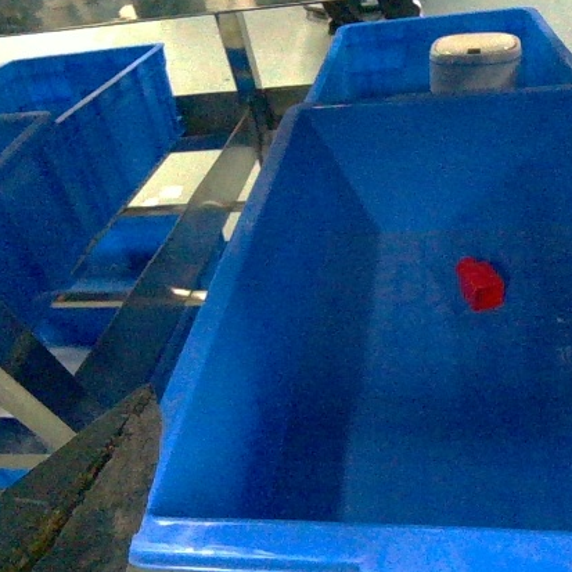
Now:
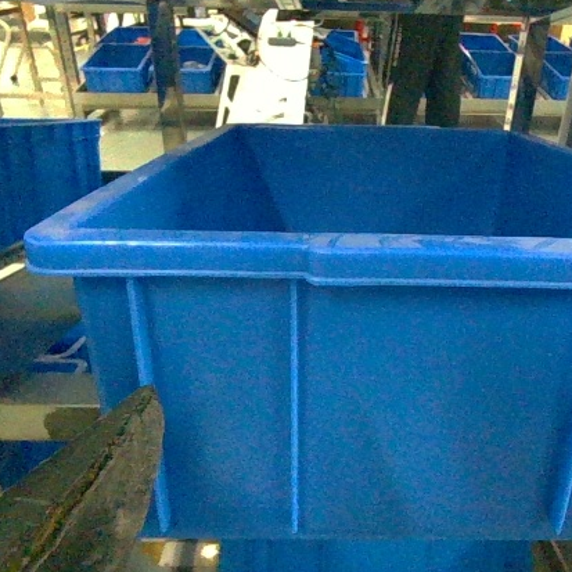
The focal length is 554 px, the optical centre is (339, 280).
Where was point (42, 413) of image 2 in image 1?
hidden
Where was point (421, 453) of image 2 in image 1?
out of view
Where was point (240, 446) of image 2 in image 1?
out of view
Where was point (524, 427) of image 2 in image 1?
out of view
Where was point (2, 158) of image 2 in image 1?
[80, 153]
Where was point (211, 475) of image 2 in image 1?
out of view
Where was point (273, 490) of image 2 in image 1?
out of view
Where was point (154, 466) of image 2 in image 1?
on the gripper
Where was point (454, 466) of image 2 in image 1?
out of view
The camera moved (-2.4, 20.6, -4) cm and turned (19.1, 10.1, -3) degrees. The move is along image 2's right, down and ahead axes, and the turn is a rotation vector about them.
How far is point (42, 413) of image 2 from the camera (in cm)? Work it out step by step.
In image 1: hidden, so can't triangulate
Depth by eye ~ 41.9 cm
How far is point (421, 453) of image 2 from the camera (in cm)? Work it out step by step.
In image 1: out of view, so can't triangulate
Depth by eye ~ 27.3 cm
